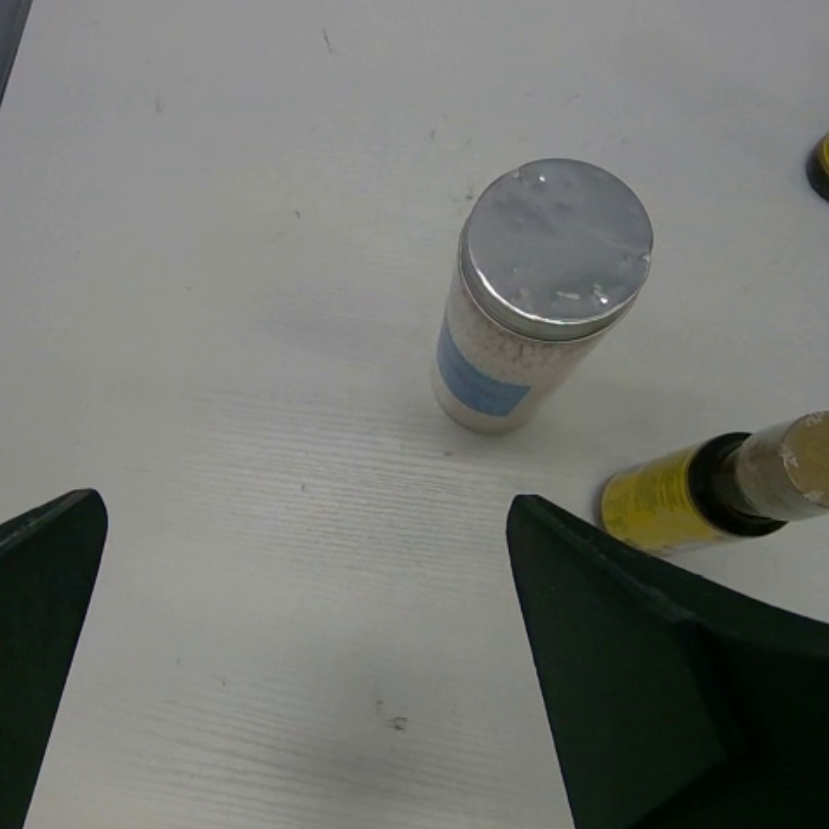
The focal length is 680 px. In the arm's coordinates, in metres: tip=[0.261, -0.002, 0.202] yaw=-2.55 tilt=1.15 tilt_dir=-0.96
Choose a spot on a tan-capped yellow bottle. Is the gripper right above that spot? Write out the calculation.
Tan-capped yellow bottle: pixel (739, 486)
Going straight down, the gripper lands at: (341, 566)
Gap right in the picture ≈ 0.126 m
Gap up in the picture ≈ 0.014 m
Picture right, in the arm's axes = (cos(yaw), sin(yaw)) = (cos(-2.55), sin(-2.55)) = (-0.830, -0.558)
Picture up, in the arm's axes = (-sin(yaw), cos(yaw)) = (0.558, -0.830)
Move = gap right × picture right + gap up × picture up = 0.126 × (-0.830, -0.558) + 0.014 × (0.558, -0.830) = (-0.097, -0.082) m
Target = tip + move = (0.261, -0.002) + (-0.097, -0.082) = (0.164, -0.084) m
Distance to move = √((-0.097)² + (-0.082)²) = 0.127 m
Lined up (within 0.02 m)? 0.127 ≥ 0.02, so no
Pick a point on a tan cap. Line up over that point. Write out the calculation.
Tan cap: pixel (812, 465)
Going straight down, the gripper lands at: (341, 566)
Gap right in the picture ≈ 0.133 m
Gap up in the picture ≈ 0.015 m
Picture right, in the arm's axes = (cos(yaw), sin(yaw)) = (cos(-2.55), sin(-2.55)) = (-0.830, -0.558)
Picture up, in the arm's axes = (-sin(yaw), cos(yaw)) = (0.558, -0.830)
Move = gap right × picture right + gap up × picture up = 0.133 × (-0.830, -0.558) + 0.015 × (0.558, -0.830) = (-0.102, -0.087) m
Target = tip + move = (0.261, -0.002) + (-0.102, -0.087) = (0.159, -0.089) m
Distance to move = √((-0.102)² + (-0.087)²) = 0.134 m
Lined up before moving (within 0.02 m)? 0.134 ≥ 0.02, so no
